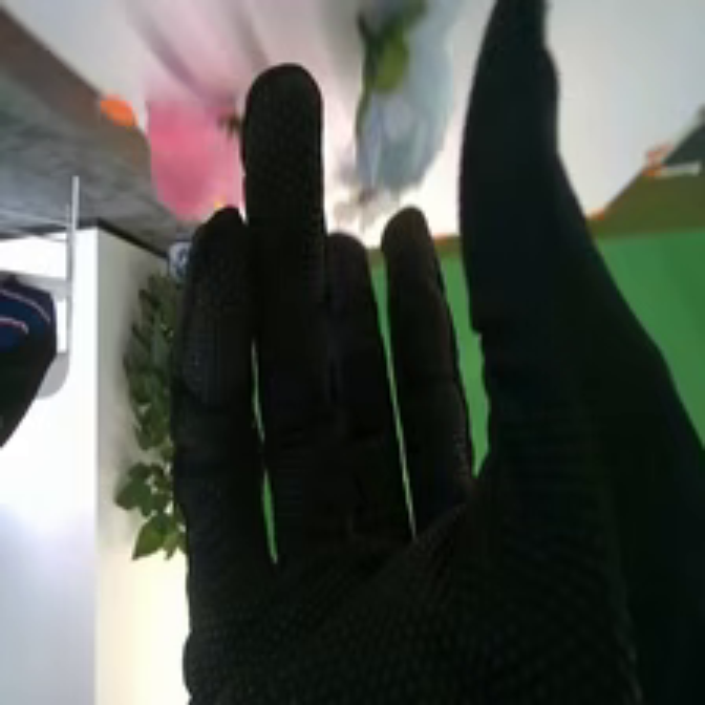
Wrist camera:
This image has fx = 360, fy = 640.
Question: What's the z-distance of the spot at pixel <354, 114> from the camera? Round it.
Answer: About 18 centimeters.

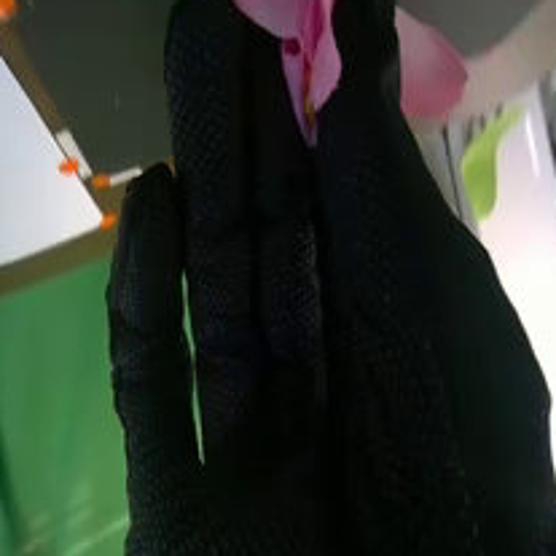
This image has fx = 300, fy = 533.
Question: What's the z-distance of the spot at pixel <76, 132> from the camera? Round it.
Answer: About 19 centimeters.

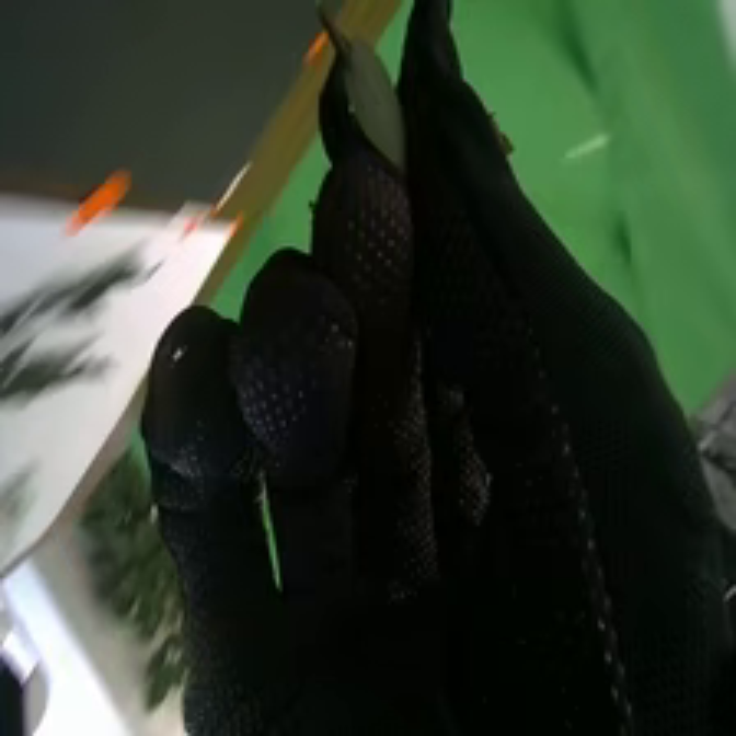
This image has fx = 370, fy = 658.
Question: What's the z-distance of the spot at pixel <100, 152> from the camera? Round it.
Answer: About 18 centimeters.

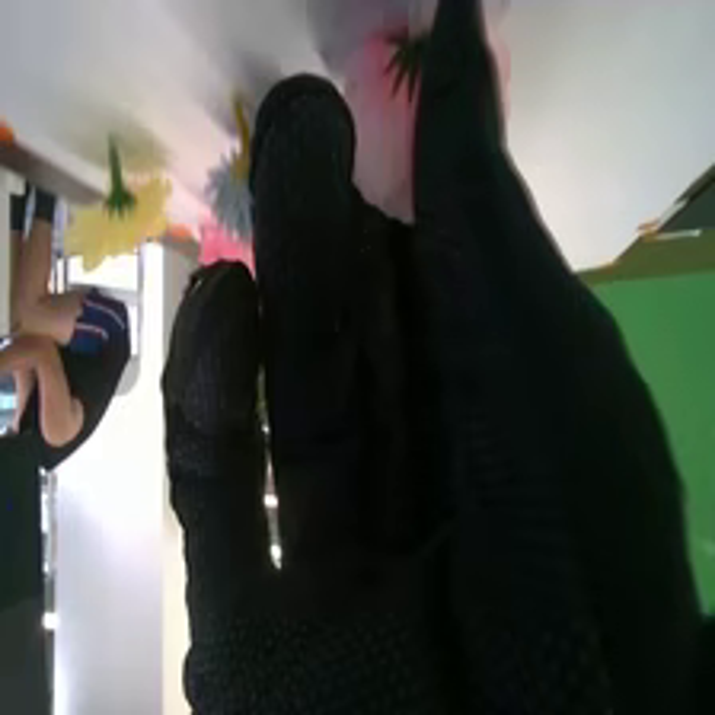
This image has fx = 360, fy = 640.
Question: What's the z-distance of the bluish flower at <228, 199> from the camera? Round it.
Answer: About 14 centimeters.

